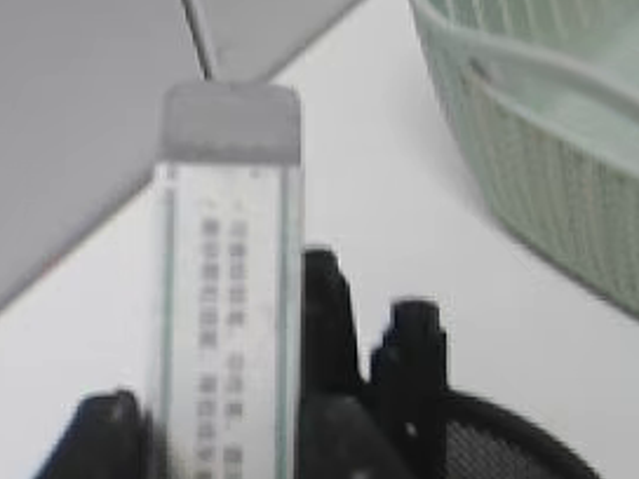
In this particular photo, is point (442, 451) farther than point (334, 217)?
No

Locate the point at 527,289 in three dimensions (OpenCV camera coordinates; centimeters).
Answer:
(5.5, 1.3, 31.7)

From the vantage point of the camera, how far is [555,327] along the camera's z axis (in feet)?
1.01

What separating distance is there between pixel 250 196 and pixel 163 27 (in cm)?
24.5

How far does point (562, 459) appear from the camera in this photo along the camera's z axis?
0.584ft

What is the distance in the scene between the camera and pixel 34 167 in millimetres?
326

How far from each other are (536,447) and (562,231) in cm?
12.1

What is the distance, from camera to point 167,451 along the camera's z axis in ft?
0.34

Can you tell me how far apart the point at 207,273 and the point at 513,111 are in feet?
0.54

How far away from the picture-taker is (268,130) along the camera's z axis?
10.9 centimetres

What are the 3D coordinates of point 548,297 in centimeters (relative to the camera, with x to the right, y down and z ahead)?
(6.0, 1.5, 31.5)

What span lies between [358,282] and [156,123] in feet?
0.28

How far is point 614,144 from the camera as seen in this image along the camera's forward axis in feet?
1.12

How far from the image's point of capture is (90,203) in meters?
0.35

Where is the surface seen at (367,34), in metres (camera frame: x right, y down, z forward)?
(0.016, -0.070, 0.396)

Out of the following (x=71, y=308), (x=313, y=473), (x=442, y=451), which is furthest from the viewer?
(x=71, y=308)

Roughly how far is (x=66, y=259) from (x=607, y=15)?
0.18 metres

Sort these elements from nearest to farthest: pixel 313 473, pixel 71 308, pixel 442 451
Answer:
pixel 313 473 → pixel 442 451 → pixel 71 308

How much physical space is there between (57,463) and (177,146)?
3.1cm

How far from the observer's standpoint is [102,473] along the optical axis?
0.322 feet

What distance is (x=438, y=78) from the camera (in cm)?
27.9

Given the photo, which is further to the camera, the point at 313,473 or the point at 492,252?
the point at 492,252

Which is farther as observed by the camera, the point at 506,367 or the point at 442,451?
the point at 506,367
